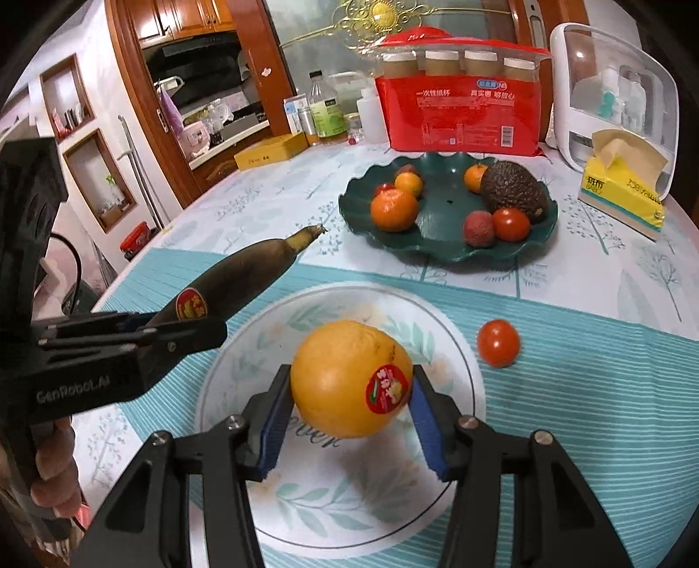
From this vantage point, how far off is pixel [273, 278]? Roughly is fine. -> Approximately 15 centimetres.
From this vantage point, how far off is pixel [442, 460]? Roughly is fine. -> Approximately 7 centimetres.
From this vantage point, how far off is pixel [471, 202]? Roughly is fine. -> Approximately 26 centimetres.
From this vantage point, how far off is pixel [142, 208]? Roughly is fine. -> Approximately 115 centimetres.
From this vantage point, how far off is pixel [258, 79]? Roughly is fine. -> Approximately 55 centimetres.
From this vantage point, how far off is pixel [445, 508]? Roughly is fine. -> Approximately 10 centimetres.
